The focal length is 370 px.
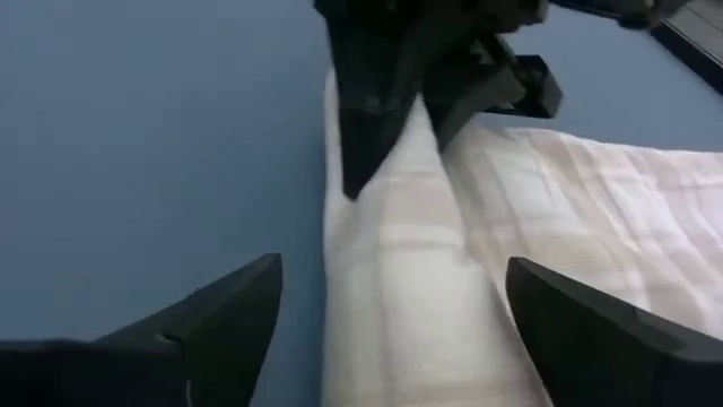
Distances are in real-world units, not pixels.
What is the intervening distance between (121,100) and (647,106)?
422 mm

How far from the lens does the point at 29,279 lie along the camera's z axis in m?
0.128

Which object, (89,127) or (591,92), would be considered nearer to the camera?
(89,127)

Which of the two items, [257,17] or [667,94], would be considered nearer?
[257,17]

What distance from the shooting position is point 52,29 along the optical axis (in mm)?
212

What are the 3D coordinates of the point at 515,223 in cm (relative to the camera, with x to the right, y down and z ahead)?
(7.5, 0.9, 18.0)

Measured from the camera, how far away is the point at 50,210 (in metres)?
0.146

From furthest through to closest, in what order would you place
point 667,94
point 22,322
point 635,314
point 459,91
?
point 667,94 > point 459,91 > point 22,322 > point 635,314

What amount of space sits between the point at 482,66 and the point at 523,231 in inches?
3.13

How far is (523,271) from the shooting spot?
9.7 cm

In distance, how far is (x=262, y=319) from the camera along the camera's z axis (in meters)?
0.089

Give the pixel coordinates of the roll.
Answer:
(394, 317)

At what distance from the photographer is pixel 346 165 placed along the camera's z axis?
5.54 inches

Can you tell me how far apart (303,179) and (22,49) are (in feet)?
0.556

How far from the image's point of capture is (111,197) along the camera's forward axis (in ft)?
0.512

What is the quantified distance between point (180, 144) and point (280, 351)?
0.115m

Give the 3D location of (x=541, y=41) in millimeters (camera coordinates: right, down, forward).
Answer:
(185, -170, 376)

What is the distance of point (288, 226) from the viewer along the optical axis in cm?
16.9
